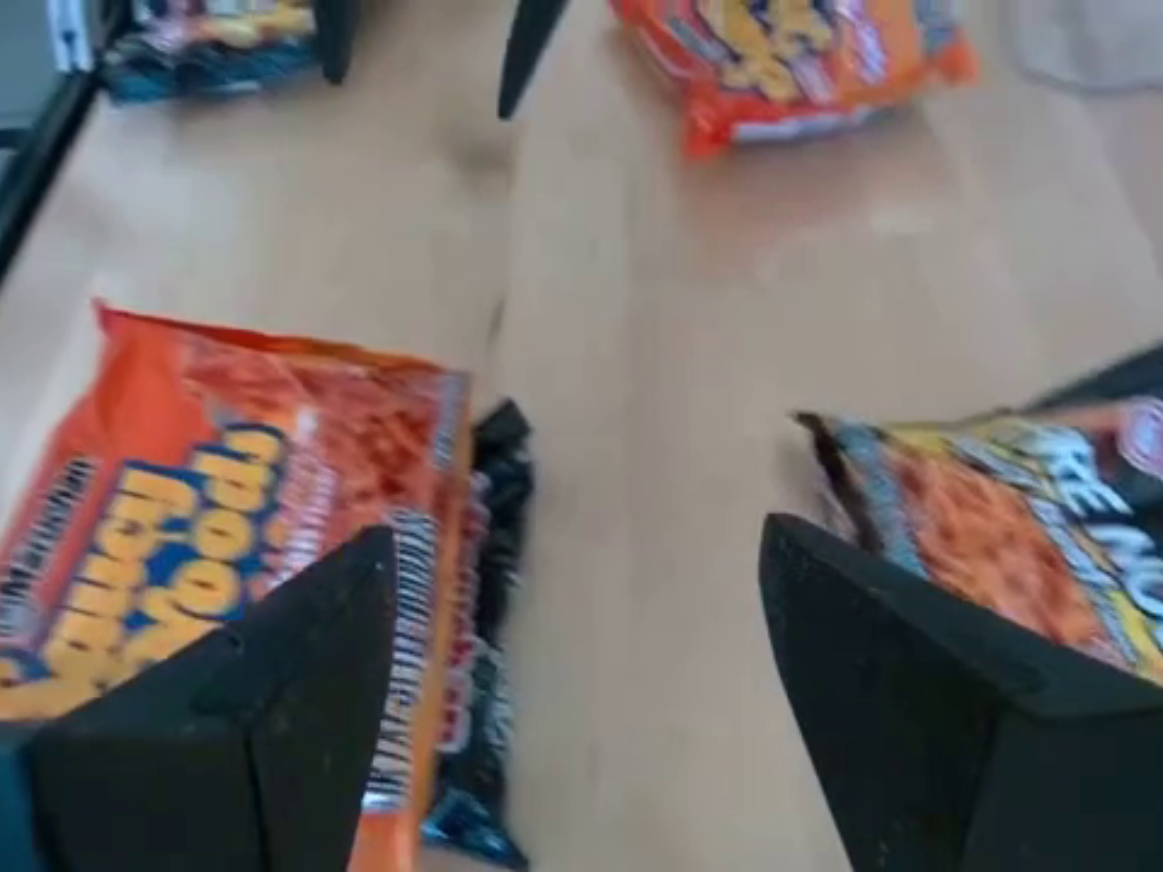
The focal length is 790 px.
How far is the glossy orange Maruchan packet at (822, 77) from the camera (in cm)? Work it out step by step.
Real size ≈ 11.4 cm
Edge pixels: (672, 77), (972, 77)
Apparent size = 972 - 672 = 300 px
Depth = focal length * real size / apparent size = 790 * 11.4 / 300 = 30.0 cm
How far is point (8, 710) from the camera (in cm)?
15.8
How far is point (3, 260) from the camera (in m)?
0.36
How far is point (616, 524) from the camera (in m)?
0.26
